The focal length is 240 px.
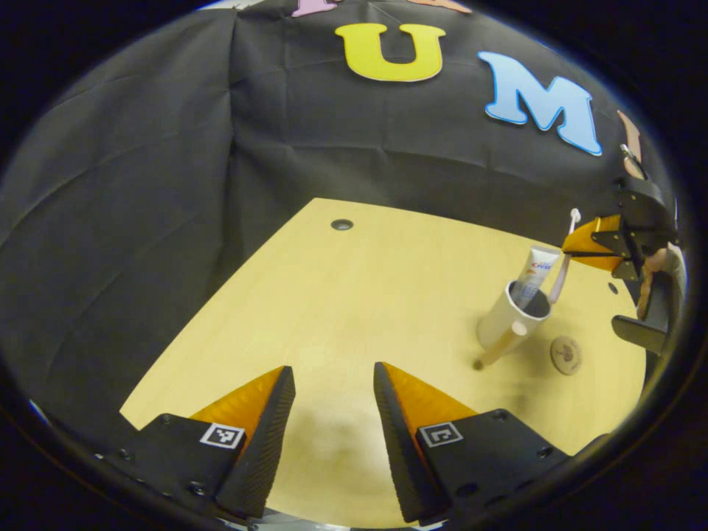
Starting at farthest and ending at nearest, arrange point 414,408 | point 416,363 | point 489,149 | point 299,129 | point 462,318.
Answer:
point 299,129 → point 489,149 → point 462,318 → point 416,363 → point 414,408

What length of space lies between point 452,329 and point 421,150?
1.905 feet

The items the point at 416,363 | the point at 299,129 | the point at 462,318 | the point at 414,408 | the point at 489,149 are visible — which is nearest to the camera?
the point at 414,408

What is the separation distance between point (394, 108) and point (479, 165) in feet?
1.049

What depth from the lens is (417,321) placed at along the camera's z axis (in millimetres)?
372

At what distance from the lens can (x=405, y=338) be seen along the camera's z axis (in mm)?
342

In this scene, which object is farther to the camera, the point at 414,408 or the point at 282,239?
the point at 282,239

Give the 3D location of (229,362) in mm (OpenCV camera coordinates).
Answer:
(-178, 162, 279)

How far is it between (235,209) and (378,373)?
98.1 cm

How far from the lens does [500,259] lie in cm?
52.3

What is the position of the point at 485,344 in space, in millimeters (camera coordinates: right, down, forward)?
(217, 144, 318)

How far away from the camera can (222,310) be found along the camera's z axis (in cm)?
35.7

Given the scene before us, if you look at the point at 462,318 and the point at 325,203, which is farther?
the point at 325,203

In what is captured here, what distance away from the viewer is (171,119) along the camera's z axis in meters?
0.407

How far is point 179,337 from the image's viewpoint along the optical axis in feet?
0.961

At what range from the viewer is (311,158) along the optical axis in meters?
0.753

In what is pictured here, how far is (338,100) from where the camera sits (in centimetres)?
57.9

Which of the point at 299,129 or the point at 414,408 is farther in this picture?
the point at 299,129

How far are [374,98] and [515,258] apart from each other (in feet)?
2.190

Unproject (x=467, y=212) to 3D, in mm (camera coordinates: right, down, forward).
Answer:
(374, -194, 683)

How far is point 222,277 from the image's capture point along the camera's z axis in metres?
0.891

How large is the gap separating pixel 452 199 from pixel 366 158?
1.032 feet

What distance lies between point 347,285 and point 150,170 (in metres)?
0.681
